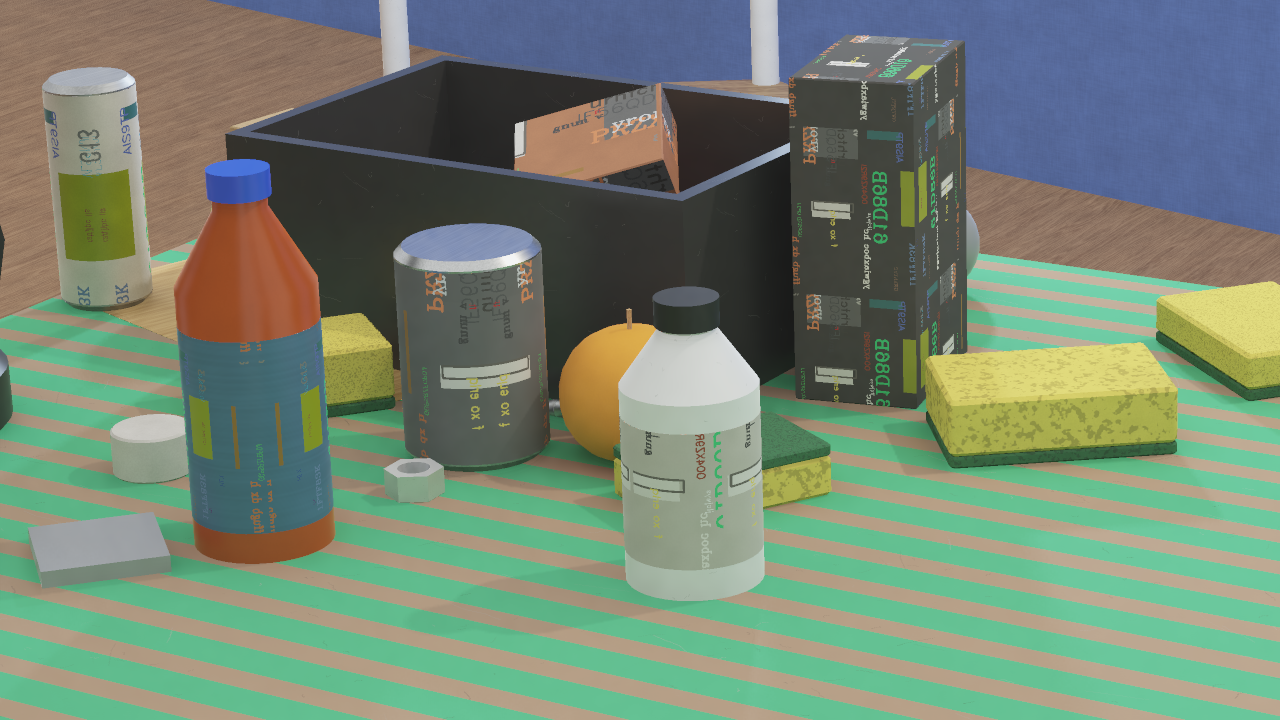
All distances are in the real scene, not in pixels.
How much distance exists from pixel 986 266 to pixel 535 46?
11.809 feet

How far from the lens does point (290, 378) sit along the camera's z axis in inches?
64.18

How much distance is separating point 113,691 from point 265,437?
16.6 centimetres

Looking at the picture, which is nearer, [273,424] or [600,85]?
[273,424]

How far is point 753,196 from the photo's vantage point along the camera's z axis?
1.833 metres

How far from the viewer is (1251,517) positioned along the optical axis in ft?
5.453

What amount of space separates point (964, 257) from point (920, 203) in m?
0.097

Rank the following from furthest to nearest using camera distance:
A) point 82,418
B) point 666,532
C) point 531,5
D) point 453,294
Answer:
point 531,5 > point 82,418 > point 453,294 > point 666,532

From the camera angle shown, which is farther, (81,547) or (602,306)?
(602,306)

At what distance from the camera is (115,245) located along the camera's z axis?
2.021m

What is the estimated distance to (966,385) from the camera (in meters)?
1.750

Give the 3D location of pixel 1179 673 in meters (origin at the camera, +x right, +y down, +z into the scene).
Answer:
(0.229, 0.133, 1.494)

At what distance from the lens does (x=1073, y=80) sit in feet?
15.808

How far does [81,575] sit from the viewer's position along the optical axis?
163.5cm

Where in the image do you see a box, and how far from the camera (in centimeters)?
(878, 217), 179.7 centimeters

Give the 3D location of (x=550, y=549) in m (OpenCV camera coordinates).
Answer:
(-0.042, 0.089, 1.656)

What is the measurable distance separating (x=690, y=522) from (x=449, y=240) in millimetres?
255

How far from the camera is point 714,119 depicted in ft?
6.508

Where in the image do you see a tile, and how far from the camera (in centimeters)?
[98,550], 165.3 centimeters
